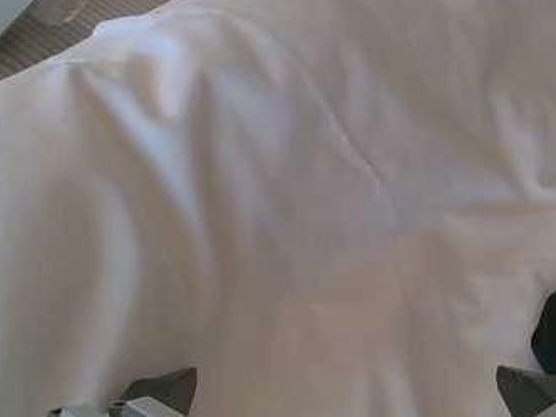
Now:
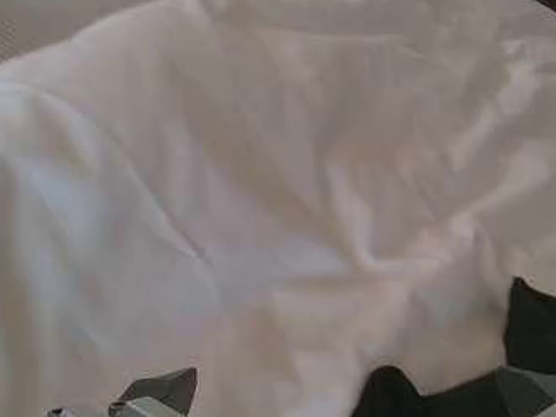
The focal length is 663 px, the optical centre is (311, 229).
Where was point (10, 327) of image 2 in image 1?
[217, 230]
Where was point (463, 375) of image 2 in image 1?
out of view
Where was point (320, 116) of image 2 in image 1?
[484, 44]
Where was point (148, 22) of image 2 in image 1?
out of view
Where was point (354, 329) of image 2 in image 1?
[529, 253]
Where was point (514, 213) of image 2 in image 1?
out of view
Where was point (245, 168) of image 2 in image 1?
[416, 92]
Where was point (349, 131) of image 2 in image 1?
[511, 60]
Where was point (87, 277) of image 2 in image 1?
[279, 189]
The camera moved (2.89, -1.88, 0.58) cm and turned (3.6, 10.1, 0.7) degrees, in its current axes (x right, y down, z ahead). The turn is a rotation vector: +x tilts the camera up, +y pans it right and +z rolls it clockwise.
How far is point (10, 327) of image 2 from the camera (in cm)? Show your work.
Match in image 1: (217, 230)
Lens distortion: small
Without the rotation = (217, 230) rotated by (-3.6, -10.1, -0.7) degrees = (93, 275)
Disparity in x = 93 - 10 = 83 px
Pixels from centre = 93 - 311 = -218 px
Depth = (focal length * move right - pixels from centre * move ahead) / disparity = (663 * 2.89 - (-218) * 0.58) / 83 = (1916.07 - (-126.44)) / 83 = 2042.51 / 83 = 24.6 cm
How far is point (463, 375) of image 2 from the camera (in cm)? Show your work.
Match in image 1: out of view, so can't triangulate
Depth by eye: about 35.7 cm
